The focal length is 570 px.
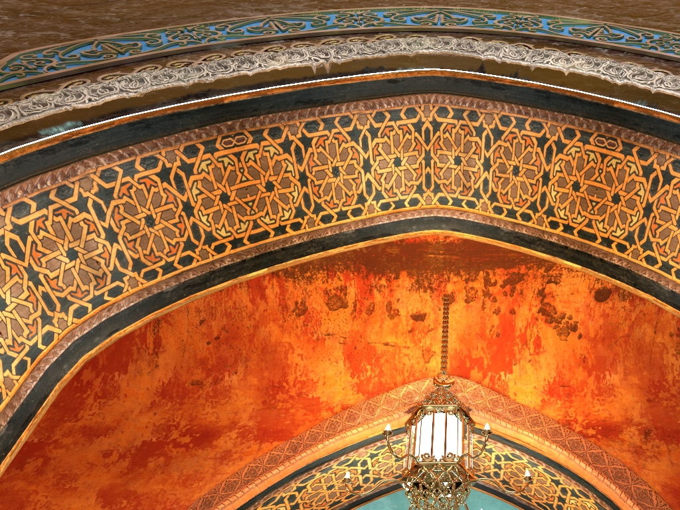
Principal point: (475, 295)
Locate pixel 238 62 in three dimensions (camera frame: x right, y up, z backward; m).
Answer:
(-1.26, 1.21, -2.94)

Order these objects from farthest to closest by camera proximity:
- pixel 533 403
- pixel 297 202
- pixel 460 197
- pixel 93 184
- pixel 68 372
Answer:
pixel 533 403
pixel 460 197
pixel 297 202
pixel 68 372
pixel 93 184

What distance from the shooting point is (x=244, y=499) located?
460 centimetres

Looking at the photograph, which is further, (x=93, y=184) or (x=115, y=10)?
(x=115, y=10)

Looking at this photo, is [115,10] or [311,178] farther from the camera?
[115,10]

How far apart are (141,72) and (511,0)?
280 centimetres

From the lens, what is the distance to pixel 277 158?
3.21 meters

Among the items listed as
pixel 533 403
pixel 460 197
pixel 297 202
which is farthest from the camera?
pixel 533 403

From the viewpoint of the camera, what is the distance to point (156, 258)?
3108 mm

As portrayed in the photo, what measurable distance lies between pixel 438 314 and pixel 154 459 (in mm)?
2761

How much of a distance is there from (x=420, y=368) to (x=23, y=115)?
368 cm

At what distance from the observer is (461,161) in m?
3.58

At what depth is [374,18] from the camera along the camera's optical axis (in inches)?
154

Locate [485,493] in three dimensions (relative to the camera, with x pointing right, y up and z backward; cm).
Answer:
(13, -208, -596)

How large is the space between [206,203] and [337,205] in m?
0.76

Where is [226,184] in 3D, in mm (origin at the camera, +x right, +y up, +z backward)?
(-1395, 613, -3137)

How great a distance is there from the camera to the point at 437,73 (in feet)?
10.7

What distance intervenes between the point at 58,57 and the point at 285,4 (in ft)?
5.14

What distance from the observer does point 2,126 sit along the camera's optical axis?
233cm

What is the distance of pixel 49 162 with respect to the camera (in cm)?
252

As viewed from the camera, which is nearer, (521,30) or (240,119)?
(240,119)

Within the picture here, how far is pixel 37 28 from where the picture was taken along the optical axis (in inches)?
142

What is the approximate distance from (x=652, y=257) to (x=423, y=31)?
2140 millimetres
